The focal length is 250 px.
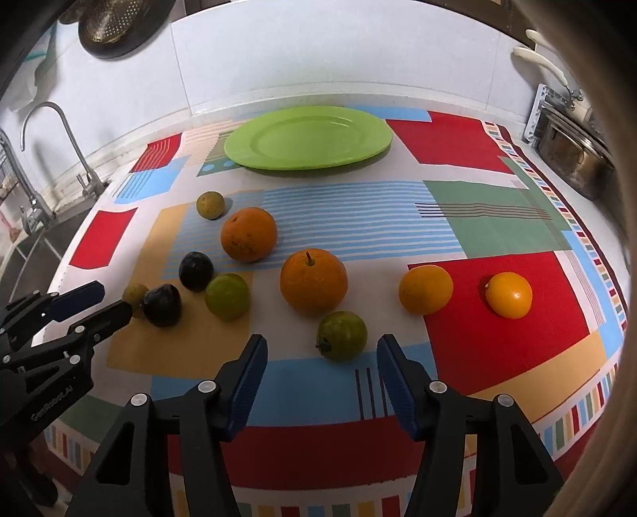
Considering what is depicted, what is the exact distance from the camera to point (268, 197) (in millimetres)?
225

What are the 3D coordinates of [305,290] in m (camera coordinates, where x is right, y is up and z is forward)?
(-0.009, -0.009, 0.131)

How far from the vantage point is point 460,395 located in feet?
0.218

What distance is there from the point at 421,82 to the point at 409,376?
0.476m

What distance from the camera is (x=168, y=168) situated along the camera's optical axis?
0.292 m

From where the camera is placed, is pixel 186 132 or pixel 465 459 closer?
pixel 465 459

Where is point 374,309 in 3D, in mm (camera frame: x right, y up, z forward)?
(33, -23, 153)

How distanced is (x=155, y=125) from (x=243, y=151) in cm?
27.0

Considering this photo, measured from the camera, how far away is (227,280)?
0.467 feet

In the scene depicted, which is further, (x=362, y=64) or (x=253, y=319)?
(x=362, y=64)

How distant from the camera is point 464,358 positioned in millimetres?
129

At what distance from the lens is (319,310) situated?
137 mm

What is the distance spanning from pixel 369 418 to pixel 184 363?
11.9 centimetres

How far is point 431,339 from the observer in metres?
0.138

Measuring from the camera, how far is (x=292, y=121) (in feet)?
1.067

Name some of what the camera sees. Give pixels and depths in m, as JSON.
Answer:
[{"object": "stemmed orange", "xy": [313, 280], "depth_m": 0.130}, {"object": "green plate", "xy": [358, 139], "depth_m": 0.277}, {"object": "green fruit", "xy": [341, 335], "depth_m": 0.120}]

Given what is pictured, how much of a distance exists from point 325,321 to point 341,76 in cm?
40.6

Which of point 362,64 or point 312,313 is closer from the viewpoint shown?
point 312,313
